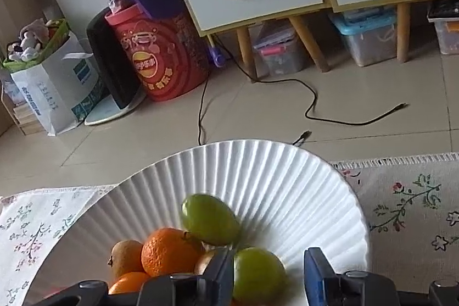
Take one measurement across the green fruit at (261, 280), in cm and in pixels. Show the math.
Physical span ≈ 2.6 cm
Opposite edges: (261, 304), (262, 248)
Span in pixels = √((262 - 261)² + (304 - 248)²) = 56 px
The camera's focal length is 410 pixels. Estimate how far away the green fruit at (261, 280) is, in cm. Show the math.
Distance from the camera = focal length × physical span / span in pixels = 410 × 2.6 / 56 = 19.0 cm
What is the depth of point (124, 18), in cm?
117.3
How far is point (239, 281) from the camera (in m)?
0.180
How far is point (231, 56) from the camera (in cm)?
120.6
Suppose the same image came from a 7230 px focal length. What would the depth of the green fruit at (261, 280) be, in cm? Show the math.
Distance from the camera = focal length × physical span / span in pixels = 7230 × 2.6 / 56 = 335.7 cm
